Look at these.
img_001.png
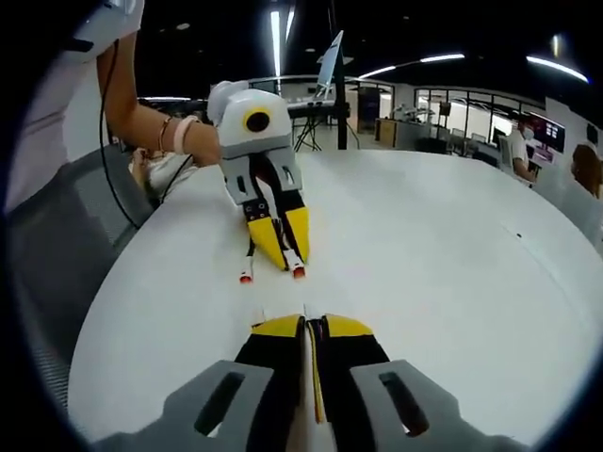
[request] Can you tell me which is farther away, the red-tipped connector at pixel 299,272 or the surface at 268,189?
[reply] the surface at 268,189
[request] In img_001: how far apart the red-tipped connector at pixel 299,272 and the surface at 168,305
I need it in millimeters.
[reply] 120 mm
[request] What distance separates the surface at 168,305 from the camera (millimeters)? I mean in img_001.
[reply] 129 mm
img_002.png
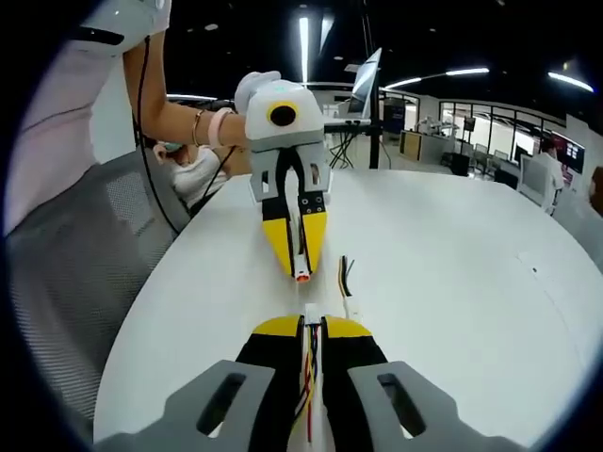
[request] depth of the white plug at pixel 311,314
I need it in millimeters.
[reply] 126 mm
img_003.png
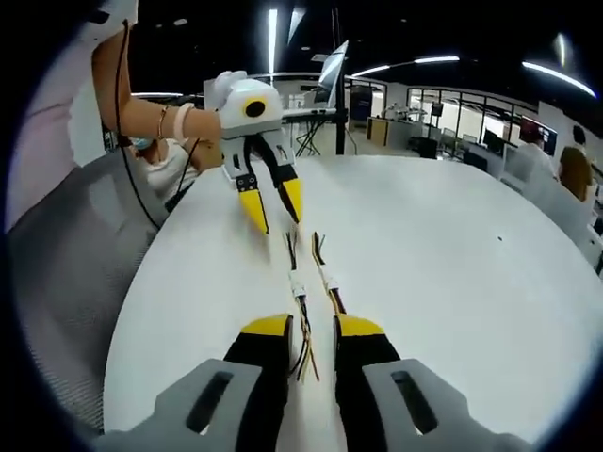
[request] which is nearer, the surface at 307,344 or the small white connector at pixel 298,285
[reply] the surface at 307,344
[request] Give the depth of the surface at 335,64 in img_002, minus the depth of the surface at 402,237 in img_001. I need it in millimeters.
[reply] 3586 mm
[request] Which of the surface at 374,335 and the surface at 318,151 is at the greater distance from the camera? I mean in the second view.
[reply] the surface at 318,151
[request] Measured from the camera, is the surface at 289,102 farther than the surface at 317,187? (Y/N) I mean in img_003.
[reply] Y
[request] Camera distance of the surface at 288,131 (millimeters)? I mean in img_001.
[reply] 188 mm
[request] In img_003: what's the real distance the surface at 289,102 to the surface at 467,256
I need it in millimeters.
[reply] 6358 mm
